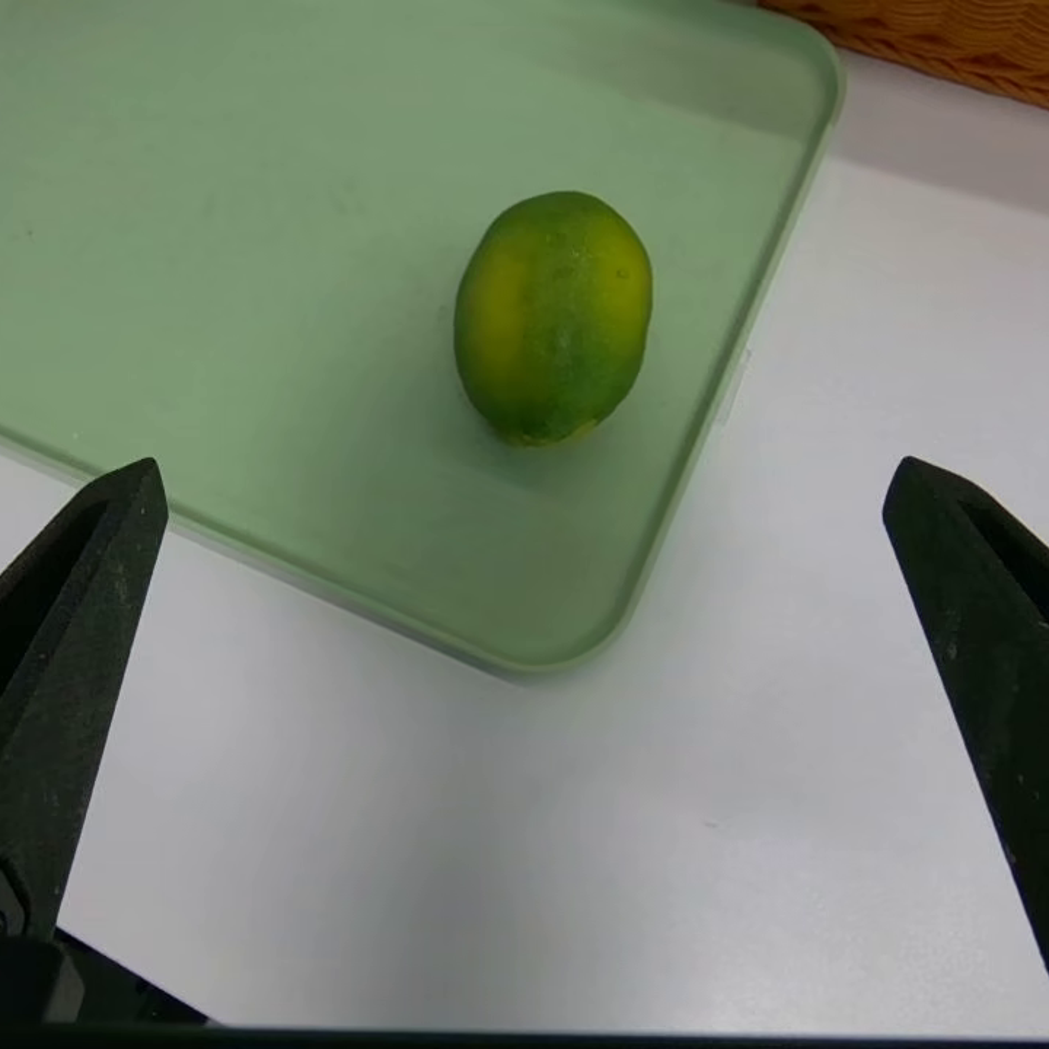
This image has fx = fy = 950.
What's the distance to the pale green tray at <200, 248> from the camera position?
A) 1.28 meters B) 0.70 meters C) 0.38 meters
-> C)
Does the green lime at <554, 316> fit in 0.03 meters of space side to side?
A) Yes B) No
-> B)
